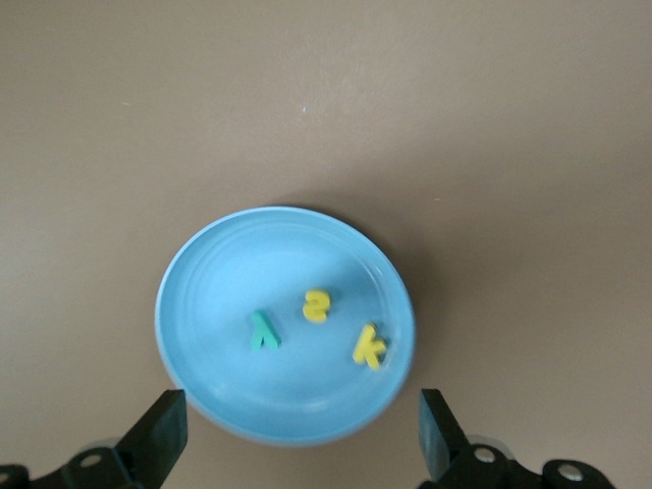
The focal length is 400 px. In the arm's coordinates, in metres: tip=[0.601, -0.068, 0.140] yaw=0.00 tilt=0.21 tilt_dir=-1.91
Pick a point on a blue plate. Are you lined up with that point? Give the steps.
Blue plate: pixel (204, 295)
Where the gripper would land: (329, 275)
Error right in the picture ≈ -0.100 m
Error up in the picture ≈ -0.017 m
Picture right, in the arm's axes = (cos(yaw), sin(yaw)) = (cos(0.00), sin(0.00)) = (1.000, 0.000)
Picture up, in the arm's axes = (-sin(yaw), cos(yaw)) = (0.000, 1.000)
Move = error right × picture right + error up × picture up = -0.100 × (1.000, 0.000) + (-0.017) × (0.000, 1.000) = (-0.100, -0.017) m
Goal = tip + move = (0.601, -0.068) + (-0.100, -0.017) = (0.501, -0.085) m
Length of the move = √((-0.100)² + (-0.017)²) = 0.101 m
Lined up (within 0.02 m)? 0.101 ≥ 0.02, so no
